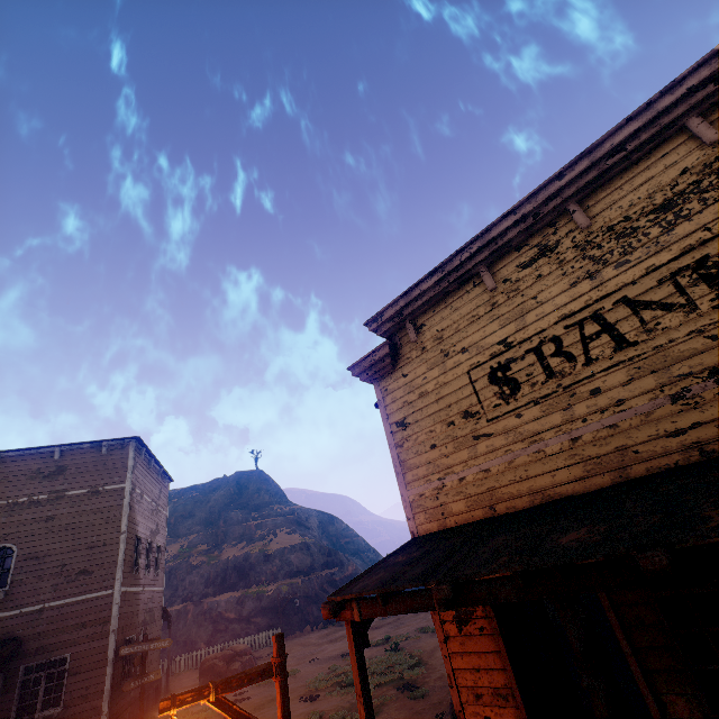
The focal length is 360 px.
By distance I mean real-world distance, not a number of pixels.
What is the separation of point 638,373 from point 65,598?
19244 millimetres

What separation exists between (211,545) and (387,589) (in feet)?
148

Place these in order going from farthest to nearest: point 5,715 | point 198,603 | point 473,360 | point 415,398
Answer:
point 198,603, point 5,715, point 415,398, point 473,360

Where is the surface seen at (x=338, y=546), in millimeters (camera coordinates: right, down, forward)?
(-3069, 27625, 53094)

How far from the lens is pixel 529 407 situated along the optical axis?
584 cm

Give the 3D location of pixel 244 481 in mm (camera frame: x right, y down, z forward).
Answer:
(-18999, 20111, 59312)

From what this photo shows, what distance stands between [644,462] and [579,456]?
746mm

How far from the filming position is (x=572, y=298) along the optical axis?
5727 millimetres

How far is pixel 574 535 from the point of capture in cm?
360

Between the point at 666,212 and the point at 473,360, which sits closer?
the point at 666,212

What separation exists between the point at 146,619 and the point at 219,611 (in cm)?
1381

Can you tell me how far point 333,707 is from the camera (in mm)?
12414

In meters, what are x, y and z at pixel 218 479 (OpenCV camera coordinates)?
(-23.96, 20.33, 61.09)

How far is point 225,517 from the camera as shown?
50094 mm

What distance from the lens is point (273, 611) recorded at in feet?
94.4

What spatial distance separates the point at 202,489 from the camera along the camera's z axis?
59.1 m

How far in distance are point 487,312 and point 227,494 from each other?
58.7 m

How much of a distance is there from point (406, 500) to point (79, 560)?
48.5 ft

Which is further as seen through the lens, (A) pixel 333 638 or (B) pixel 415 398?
(A) pixel 333 638

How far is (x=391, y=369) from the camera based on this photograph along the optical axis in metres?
8.10

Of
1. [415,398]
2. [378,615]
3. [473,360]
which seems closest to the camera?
[378,615]

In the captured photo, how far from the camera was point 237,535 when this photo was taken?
142ft

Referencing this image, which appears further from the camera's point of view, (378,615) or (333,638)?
(333,638)
